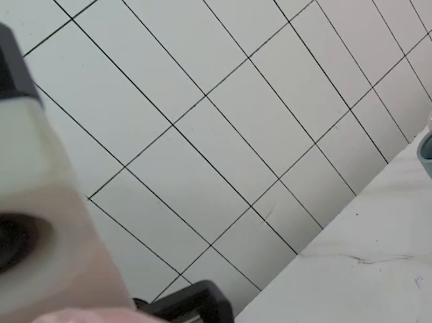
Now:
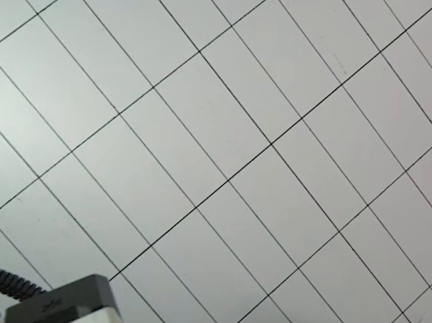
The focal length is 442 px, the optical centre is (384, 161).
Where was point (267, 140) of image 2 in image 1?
[66, 14]
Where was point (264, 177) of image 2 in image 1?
[64, 59]
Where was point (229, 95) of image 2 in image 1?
out of view
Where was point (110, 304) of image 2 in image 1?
moved
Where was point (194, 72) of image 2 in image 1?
out of view
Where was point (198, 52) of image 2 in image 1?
out of view
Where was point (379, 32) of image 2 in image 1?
out of view
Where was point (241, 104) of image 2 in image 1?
out of view
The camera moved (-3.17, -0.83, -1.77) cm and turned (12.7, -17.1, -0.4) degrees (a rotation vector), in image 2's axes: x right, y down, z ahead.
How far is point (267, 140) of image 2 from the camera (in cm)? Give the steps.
Match in image 1: (66, 14)
Lens distortion: small, but non-square pixels can throw off triangulation
Estimated depth ≈ 67.0 cm
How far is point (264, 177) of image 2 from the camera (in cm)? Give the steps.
Match in image 1: (64, 59)
Lens distortion: small, but non-square pixels can throw off triangulation
Estimated depth ≈ 66.9 cm
